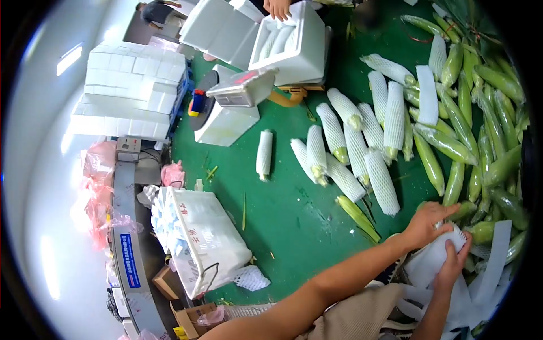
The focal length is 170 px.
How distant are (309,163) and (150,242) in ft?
6.196

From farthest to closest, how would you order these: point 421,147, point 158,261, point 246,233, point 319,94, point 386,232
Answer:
1. point 158,261
2. point 246,233
3. point 319,94
4. point 386,232
5. point 421,147

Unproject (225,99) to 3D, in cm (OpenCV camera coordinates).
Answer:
(-14.4, -23.3, 52.9)

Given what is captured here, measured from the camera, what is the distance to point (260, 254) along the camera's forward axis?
2.915ft

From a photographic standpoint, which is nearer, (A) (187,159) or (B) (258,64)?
(B) (258,64)

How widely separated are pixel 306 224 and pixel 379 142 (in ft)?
1.462

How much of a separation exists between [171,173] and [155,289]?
1.372 metres

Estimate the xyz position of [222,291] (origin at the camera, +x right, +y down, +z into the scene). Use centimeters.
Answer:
(-39.4, 102.6, 117.5)

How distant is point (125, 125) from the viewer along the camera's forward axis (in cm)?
163.8

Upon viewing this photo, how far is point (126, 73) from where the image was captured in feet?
4.613

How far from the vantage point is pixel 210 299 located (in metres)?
1.301

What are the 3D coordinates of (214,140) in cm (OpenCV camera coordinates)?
(-33.3, -18.1, 100.7)

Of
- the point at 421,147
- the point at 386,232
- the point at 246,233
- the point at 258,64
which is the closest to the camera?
the point at 421,147

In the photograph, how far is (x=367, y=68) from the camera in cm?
56.0

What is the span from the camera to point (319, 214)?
680mm

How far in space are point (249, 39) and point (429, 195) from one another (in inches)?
49.53

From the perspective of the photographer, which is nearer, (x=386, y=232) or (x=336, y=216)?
(x=386, y=232)

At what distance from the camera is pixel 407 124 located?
41.4cm

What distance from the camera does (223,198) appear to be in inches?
47.05

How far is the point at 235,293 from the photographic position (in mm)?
1028

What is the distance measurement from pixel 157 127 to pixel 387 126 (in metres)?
2.499

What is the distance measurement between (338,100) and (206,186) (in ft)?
3.834
